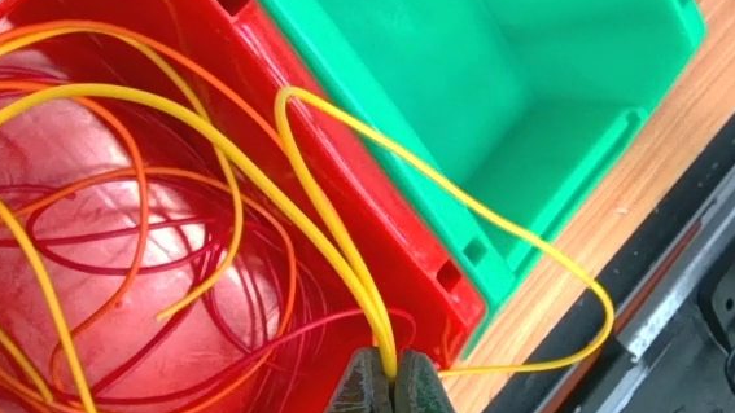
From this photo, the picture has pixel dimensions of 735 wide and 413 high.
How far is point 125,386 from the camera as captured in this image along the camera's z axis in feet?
0.824

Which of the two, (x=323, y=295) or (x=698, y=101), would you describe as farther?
(x=698, y=101)

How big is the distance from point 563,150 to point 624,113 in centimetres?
2.6

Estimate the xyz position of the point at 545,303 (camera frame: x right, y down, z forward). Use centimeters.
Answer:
(7.4, 4.1, 34.7)

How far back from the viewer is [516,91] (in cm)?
32.8

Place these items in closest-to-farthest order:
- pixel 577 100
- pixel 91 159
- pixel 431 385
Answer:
pixel 431 385 < pixel 91 159 < pixel 577 100

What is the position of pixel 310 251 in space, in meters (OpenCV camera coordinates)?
(-0.017, 0.014, 0.261)

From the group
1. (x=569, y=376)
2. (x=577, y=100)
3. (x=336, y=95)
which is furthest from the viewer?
(x=569, y=376)

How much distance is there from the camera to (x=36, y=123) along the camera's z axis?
0.771 feet

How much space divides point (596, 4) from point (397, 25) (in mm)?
68

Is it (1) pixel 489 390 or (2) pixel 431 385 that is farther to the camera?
(1) pixel 489 390

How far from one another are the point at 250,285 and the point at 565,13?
144mm

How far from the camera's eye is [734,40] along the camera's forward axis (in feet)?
1.329

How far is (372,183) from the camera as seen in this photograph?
206 mm

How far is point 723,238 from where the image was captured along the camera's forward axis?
0.409m

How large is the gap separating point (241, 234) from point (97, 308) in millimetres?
47

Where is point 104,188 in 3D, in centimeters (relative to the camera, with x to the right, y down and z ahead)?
(-7.6, -0.5, 24.6)

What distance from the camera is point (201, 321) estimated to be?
26.3 cm

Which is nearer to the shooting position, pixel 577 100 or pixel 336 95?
pixel 336 95

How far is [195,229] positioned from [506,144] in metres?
0.126

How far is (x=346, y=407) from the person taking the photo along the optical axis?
0.112m

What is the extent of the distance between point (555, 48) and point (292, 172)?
0.139 meters

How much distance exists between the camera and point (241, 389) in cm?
26.9
